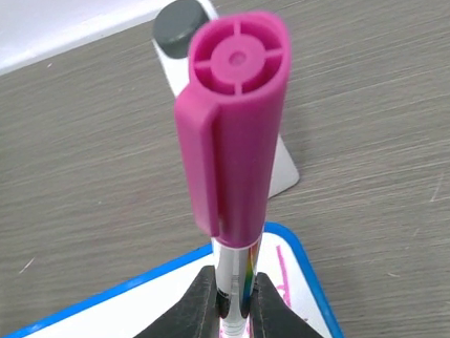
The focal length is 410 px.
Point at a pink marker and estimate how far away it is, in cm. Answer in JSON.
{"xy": [228, 109], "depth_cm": 5.0}
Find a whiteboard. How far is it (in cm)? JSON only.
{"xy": [109, 318], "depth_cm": 25.1}
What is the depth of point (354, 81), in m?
0.397
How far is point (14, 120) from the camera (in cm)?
57.6
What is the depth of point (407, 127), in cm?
35.9
